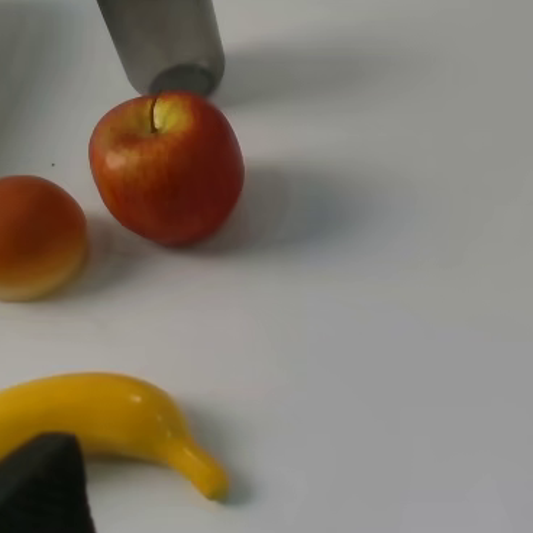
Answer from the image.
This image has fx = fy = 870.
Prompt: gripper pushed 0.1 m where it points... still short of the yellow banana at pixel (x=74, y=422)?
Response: Yes.

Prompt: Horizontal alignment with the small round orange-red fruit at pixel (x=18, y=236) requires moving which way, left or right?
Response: Left, that's it.

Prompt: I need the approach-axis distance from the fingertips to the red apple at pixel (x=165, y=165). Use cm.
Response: Still 32.0 cm.

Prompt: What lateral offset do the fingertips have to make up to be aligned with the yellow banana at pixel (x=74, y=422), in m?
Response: 0.141 m left, more or less.

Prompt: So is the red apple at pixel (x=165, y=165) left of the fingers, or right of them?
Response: That's left.

